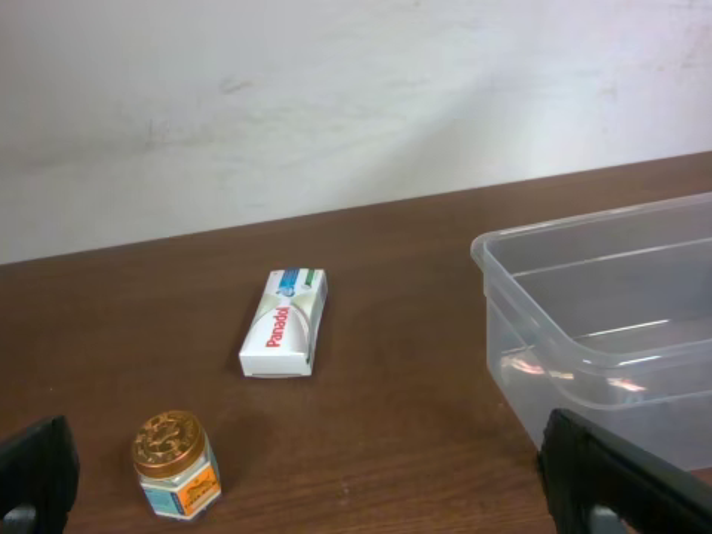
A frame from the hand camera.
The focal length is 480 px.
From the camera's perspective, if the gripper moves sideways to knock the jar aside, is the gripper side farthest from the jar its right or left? Right
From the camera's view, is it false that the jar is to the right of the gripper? Yes
